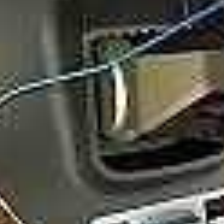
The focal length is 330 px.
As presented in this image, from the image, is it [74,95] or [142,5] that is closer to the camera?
[74,95]

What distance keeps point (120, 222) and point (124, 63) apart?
20.9 cm

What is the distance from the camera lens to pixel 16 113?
0.38m

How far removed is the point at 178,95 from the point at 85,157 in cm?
15.8

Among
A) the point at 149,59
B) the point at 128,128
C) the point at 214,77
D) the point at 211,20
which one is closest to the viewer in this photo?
the point at 214,77

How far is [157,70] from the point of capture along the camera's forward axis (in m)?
0.30

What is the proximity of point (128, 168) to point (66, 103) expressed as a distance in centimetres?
11.1

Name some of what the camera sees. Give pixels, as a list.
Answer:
- blue cable (30,88)

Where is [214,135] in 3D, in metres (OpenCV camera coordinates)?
(0.080, 0.018, 0.277)

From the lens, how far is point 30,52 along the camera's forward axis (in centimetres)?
39.0

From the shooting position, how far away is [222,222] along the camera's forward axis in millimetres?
490

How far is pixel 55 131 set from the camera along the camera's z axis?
0.39 m

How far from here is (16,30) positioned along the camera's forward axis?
0.38 m

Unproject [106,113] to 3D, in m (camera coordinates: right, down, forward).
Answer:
(-0.007, 0.002, 0.362)

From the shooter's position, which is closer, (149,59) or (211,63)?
(211,63)

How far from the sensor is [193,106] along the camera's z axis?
0.29 metres

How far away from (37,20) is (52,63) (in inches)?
2.24

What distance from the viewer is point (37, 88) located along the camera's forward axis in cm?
37.8
